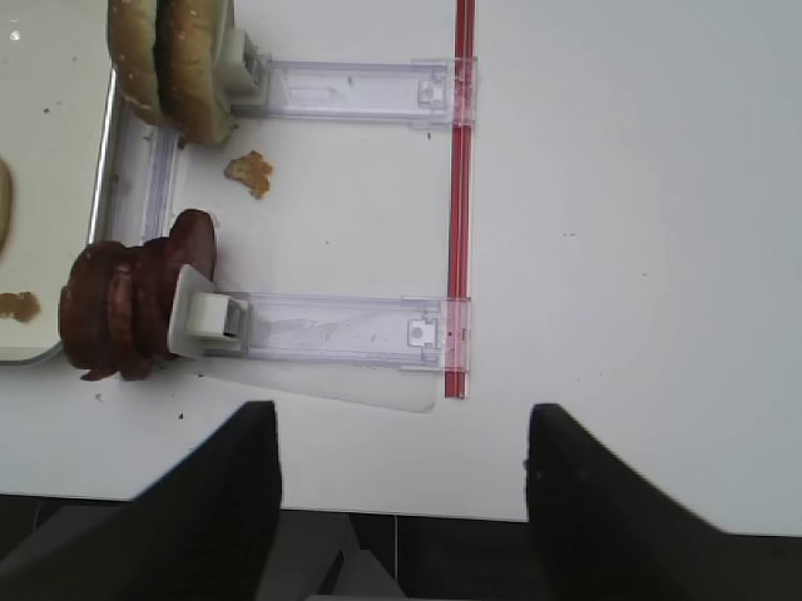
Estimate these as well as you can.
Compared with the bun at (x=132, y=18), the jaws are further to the right in the image.
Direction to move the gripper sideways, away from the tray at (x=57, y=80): right.
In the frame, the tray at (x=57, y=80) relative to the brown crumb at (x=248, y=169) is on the left.
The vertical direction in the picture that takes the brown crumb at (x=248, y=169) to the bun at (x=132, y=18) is up.
